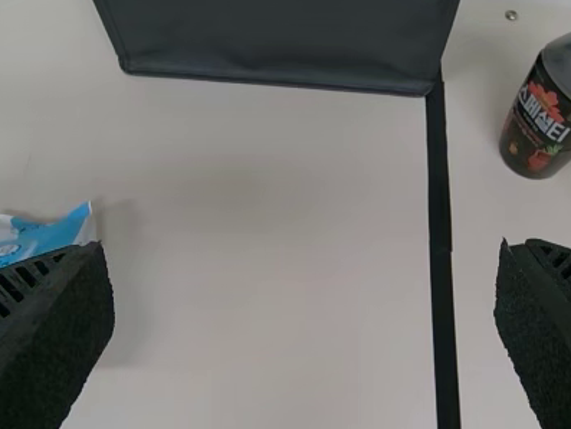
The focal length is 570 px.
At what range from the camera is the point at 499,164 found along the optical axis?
499 mm

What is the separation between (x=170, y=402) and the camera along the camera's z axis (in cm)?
41.7

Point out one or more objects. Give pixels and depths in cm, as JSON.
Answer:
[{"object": "pack", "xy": [26, 238], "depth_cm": 42.3}]

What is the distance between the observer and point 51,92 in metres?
0.540

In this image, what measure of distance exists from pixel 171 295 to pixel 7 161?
192 mm

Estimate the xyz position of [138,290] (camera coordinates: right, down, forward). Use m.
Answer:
(-0.114, 0.059, 0.455)

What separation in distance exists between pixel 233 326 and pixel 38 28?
0.358 metres

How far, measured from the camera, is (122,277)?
0.461 m

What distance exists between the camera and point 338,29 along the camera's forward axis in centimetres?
47.2

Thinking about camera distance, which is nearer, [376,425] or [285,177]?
[376,425]

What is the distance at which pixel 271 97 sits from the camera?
21.07 inches

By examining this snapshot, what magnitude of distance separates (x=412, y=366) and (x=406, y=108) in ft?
0.790

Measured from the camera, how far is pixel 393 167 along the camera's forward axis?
1.638 ft

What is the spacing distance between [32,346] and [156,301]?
372mm

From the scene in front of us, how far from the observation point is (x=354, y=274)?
0.457 metres

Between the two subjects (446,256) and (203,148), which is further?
(203,148)

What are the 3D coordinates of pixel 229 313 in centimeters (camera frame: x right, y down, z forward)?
(-4.3, 7.7, 44.5)

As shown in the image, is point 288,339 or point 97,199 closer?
point 288,339
